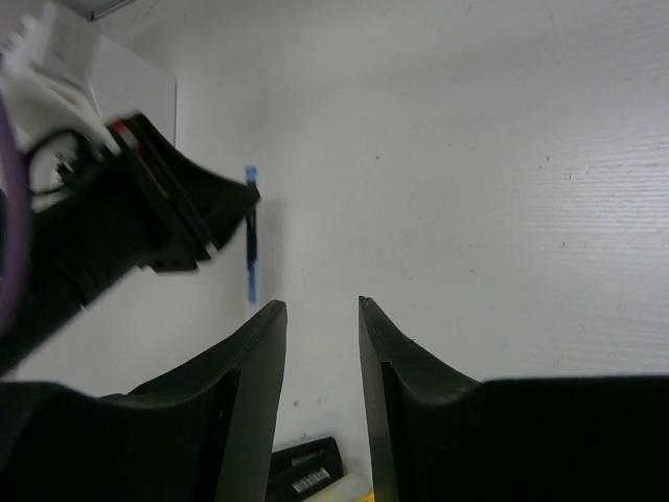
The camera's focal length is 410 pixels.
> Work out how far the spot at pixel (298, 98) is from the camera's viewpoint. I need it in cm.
The spot at pixel (298, 98) sits about 39.8 cm away.
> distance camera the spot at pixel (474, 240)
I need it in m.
The camera is 0.292 m from the spot at pixel (474, 240).
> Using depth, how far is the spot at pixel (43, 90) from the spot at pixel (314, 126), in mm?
roughly 224 mm
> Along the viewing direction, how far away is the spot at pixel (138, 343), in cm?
47.8 cm from the camera.
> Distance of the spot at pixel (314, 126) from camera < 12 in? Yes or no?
No.
